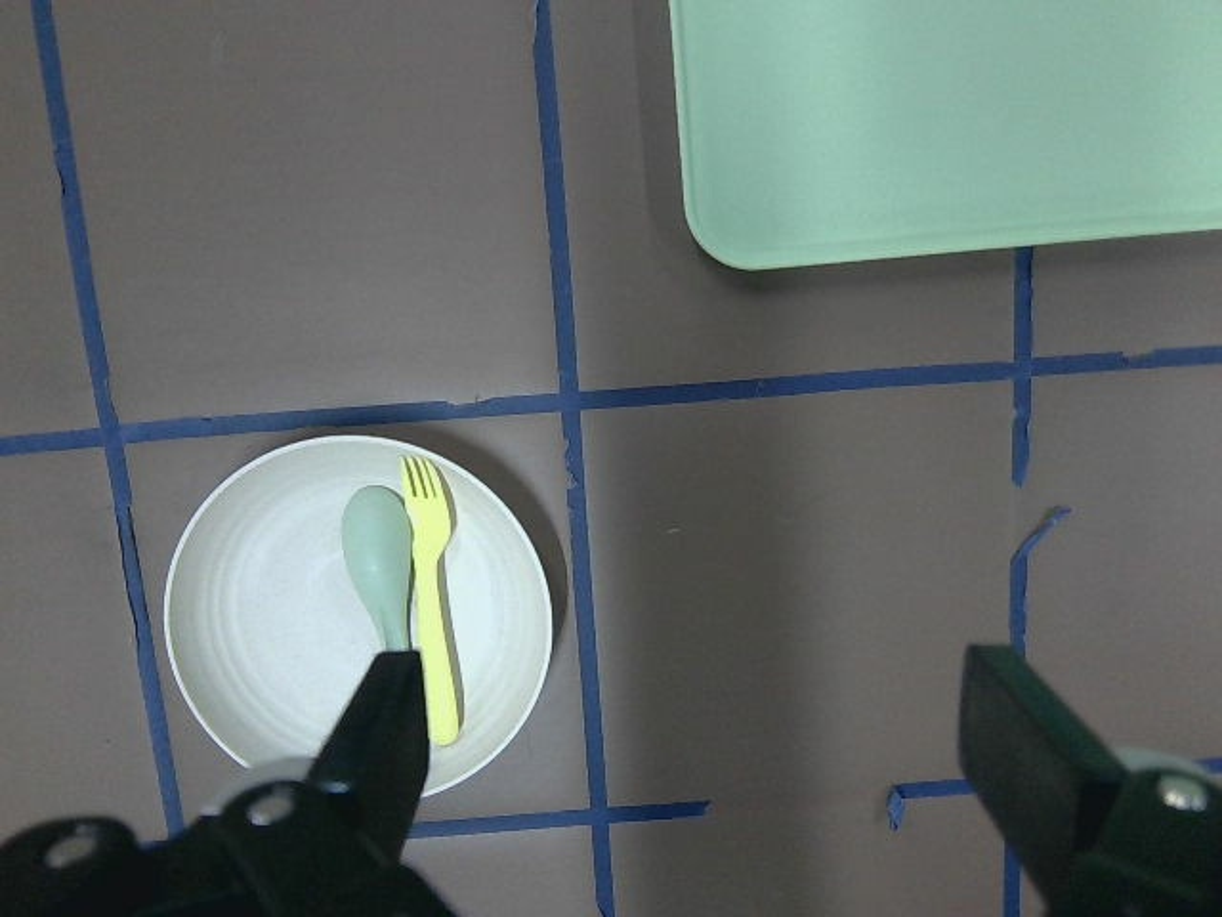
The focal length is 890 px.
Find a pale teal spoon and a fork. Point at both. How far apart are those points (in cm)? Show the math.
Pale teal spoon: pixel (375, 530), depth ≈ 46.2 cm
Fork: pixel (426, 501), depth ≈ 46.2 cm
Offset across the image ≈ 3.0 cm
Depth offset = 46.2 − 46.2 = 0.0 cm
Straight-line distance = √(offset across the image² + depth offset²) = √(3.0² + 0.0²) = 3.0 cm
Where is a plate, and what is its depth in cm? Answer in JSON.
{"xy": [270, 629], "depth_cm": 48.2}
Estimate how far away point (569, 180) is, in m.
0.444
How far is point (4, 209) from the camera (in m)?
0.437
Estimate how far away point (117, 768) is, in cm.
49.9
